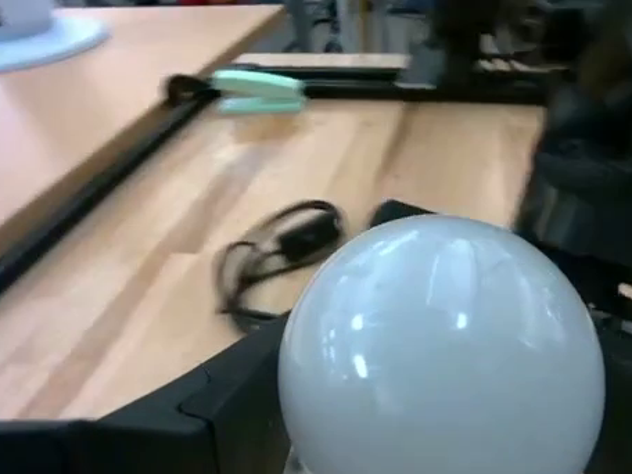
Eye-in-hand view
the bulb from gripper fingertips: 4.0 centimeters
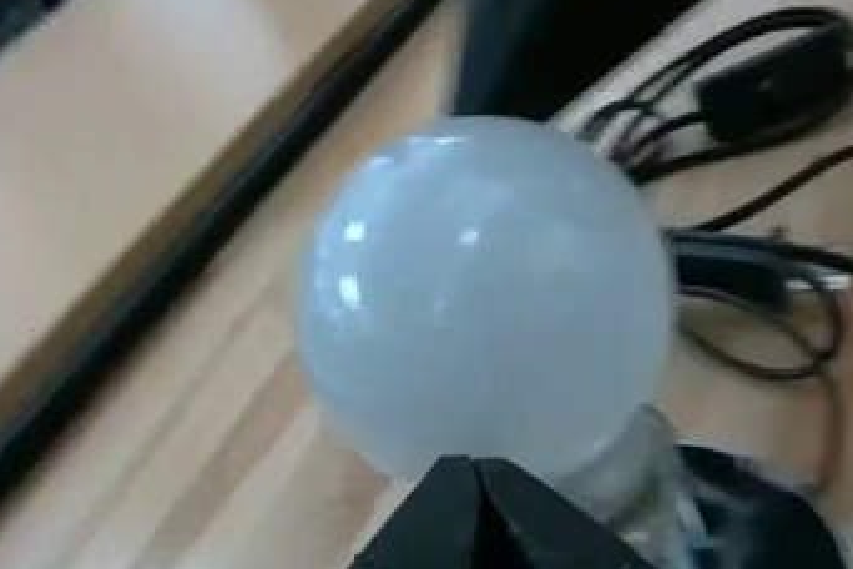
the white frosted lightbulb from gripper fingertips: 2.4 centimeters
